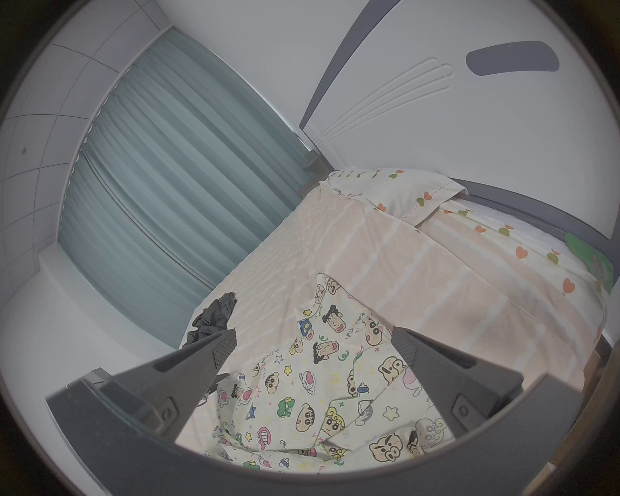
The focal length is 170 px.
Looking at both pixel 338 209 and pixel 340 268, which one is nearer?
pixel 340 268

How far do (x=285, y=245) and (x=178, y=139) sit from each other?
4.721ft

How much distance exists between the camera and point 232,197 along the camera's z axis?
1412 mm

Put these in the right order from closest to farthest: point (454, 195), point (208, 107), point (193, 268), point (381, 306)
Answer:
point (381, 306), point (454, 195), point (208, 107), point (193, 268)

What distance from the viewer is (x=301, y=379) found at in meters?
0.294

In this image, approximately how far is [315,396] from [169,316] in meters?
2.463

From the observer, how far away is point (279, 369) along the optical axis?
34.9 cm

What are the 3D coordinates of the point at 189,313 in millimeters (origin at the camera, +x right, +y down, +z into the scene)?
(-1525, 819, 1755)

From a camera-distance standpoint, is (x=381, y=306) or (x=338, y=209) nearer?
(x=381, y=306)

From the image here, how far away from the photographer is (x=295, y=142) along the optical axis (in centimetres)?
138.6

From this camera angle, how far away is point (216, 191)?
1.358 metres

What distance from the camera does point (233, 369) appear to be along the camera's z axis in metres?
0.460

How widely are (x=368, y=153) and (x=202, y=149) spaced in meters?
1.416

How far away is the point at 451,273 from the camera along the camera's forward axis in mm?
222

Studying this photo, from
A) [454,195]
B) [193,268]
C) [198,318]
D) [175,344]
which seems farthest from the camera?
[175,344]

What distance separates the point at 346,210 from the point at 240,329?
1.995 feet

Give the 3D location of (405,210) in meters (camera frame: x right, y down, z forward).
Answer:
(0.231, -0.092, 0.366)

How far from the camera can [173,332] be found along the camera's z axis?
5.973ft

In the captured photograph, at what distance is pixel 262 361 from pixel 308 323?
18.6cm

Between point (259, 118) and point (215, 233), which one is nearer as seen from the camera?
point (259, 118)

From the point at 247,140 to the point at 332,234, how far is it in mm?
1392

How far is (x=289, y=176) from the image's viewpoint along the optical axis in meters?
1.488

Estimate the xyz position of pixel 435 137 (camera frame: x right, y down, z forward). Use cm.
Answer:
(29.4, -25.8, 28.8)
